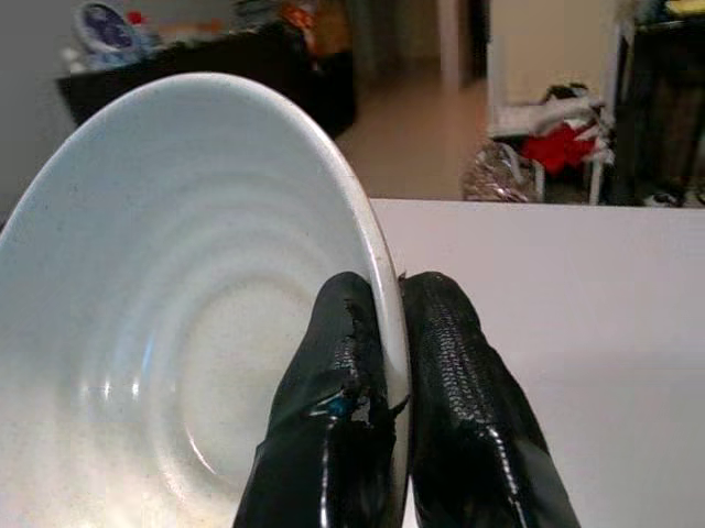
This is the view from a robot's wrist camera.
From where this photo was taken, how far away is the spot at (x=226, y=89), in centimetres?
10.3 cm
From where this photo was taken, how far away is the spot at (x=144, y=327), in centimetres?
15.4 cm
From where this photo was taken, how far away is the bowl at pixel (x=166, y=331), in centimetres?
15.3 cm
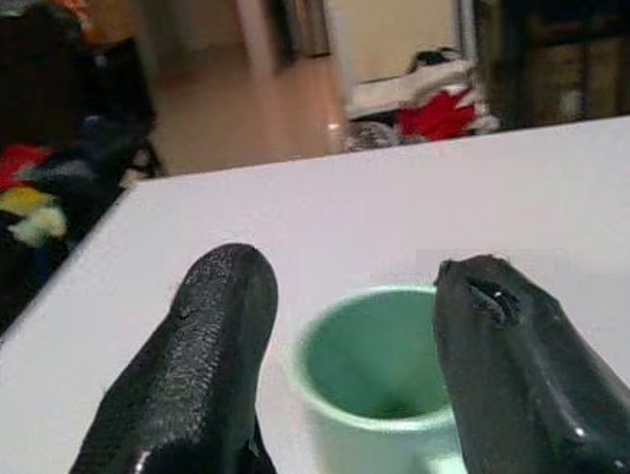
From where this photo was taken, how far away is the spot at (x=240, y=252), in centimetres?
9.0 cm
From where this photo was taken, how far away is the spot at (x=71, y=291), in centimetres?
48.4 cm
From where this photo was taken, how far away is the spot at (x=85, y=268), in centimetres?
51.8 cm
